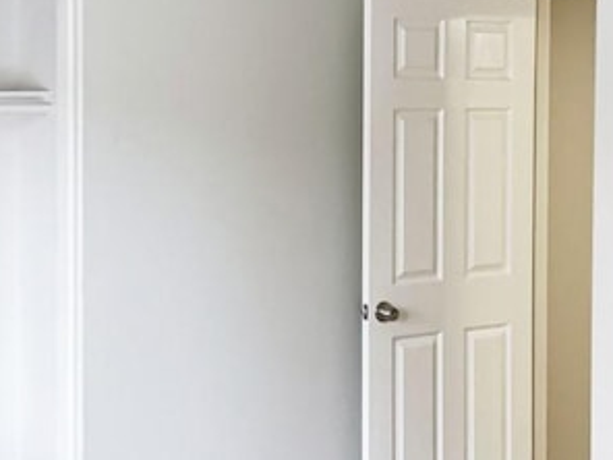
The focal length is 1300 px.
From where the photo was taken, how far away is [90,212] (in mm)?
3644

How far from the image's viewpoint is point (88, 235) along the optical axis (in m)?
3.65

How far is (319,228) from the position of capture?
4183mm

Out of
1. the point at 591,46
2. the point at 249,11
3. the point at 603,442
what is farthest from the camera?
the point at 591,46

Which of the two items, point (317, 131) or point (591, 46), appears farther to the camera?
point (591, 46)

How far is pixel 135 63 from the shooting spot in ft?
12.2

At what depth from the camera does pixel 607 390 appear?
3.32m

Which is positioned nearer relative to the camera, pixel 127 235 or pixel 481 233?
pixel 127 235

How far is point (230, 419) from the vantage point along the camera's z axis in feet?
13.1

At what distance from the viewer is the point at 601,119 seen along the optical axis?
331 centimetres

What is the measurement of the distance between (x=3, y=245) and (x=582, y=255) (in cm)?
222

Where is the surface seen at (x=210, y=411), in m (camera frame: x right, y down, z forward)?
(-0.29, 0.55, 3.94)

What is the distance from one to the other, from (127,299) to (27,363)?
0.74 meters

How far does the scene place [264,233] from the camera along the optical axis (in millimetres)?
4038

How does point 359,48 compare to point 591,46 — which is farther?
point 591,46

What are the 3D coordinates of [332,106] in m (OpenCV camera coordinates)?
(0.08, -0.39, 4.18)

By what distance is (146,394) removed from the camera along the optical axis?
3793 mm

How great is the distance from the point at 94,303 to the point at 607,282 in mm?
1410

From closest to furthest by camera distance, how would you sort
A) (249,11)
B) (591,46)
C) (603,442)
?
(603,442) → (249,11) → (591,46)

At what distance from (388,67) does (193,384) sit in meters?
1.17

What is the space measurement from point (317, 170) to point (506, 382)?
3.43ft

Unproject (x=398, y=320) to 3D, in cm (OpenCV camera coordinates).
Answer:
(30, 29, 423)

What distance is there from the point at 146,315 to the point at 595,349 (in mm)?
1282
